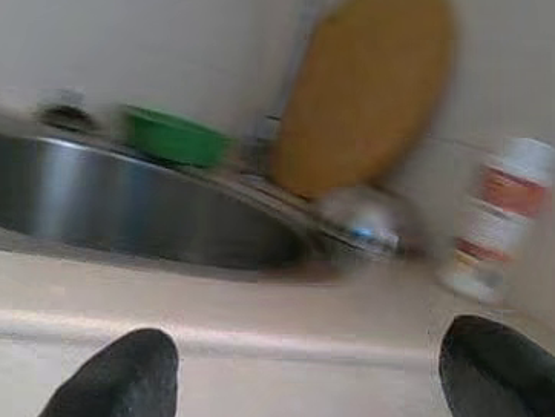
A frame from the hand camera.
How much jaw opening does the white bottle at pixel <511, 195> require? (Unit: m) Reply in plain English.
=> Side to side, the width of the white bottle at pixel <511, 195> is about 0.051 m.
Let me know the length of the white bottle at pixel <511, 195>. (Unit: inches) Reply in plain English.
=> Lengthwise, the white bottle at pixel <511, 195> comes in at around 5.0 in.
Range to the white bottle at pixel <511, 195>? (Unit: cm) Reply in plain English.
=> Seen from the camera, the white bottle at pixel <511, 195> lies at a depth of 47.5 cm.
